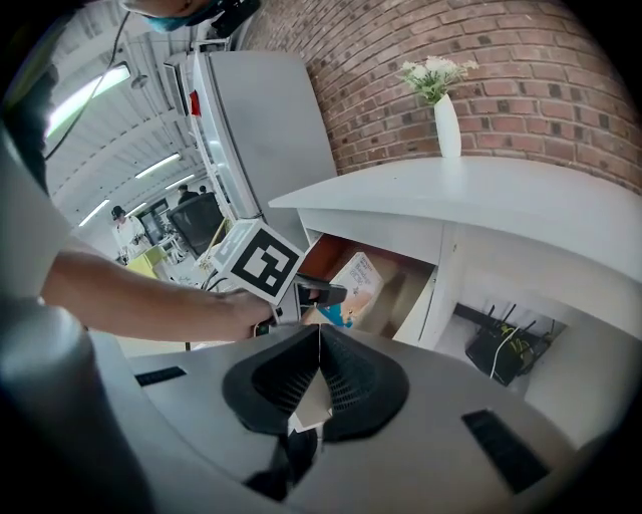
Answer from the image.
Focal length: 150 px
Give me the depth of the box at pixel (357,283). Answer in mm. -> 279 millimeters
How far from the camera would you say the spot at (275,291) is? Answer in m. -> 0.152 meters
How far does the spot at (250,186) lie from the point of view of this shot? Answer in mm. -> 571 millimeters
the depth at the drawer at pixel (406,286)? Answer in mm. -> 286 millimeters
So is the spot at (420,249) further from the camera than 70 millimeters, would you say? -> yes
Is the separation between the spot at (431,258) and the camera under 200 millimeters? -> yes
